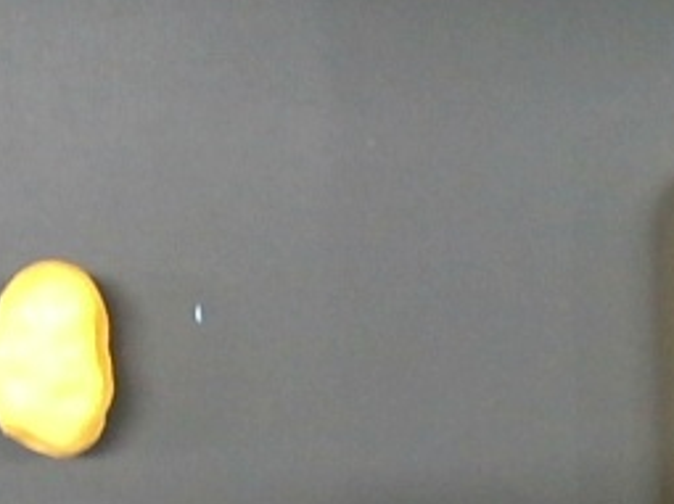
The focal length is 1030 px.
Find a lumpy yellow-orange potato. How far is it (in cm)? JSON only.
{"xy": [51, 341], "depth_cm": 48.2}
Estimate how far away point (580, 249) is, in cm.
52.0
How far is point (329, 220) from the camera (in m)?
0.521
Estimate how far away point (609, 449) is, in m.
0.530
